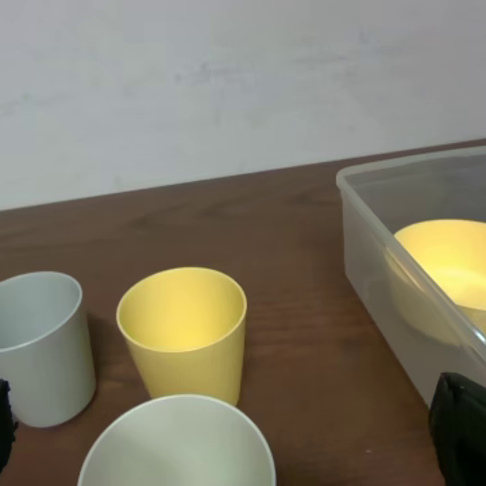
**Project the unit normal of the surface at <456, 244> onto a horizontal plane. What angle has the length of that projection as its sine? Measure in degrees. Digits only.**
76

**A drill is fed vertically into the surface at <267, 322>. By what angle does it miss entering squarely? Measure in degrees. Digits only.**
0

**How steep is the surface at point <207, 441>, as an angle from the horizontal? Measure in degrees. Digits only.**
82

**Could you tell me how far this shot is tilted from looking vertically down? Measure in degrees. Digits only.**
57

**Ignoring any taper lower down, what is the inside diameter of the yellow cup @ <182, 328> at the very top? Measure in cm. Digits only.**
7

